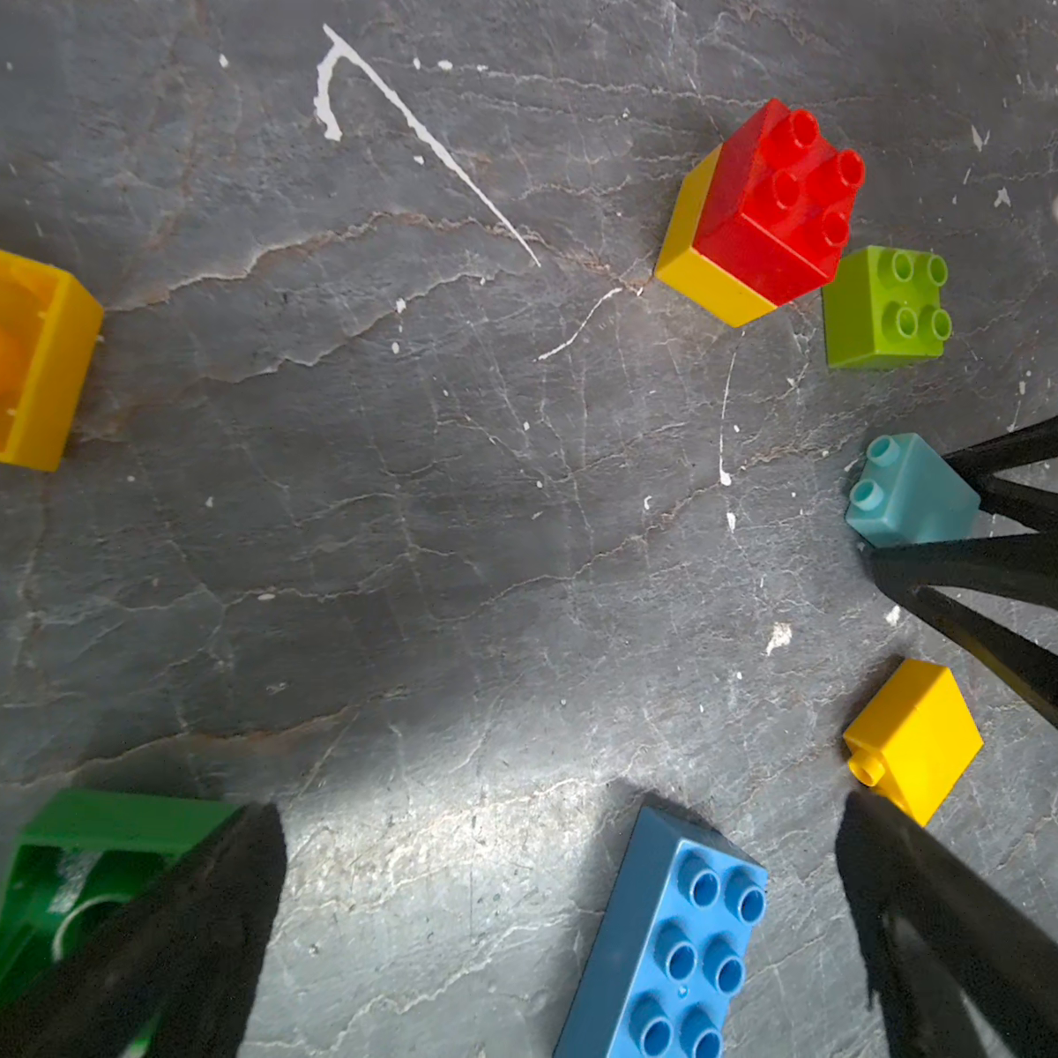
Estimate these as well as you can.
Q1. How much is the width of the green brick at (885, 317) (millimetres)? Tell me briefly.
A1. About 36 millimetres.

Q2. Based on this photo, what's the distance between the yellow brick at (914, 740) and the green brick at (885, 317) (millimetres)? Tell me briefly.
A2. ~124 millimetres

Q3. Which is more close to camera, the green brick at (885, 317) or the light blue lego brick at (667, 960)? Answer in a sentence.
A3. The light blue lego brick is closest.

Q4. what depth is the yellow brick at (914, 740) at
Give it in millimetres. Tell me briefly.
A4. Approximately 186 millimetres.

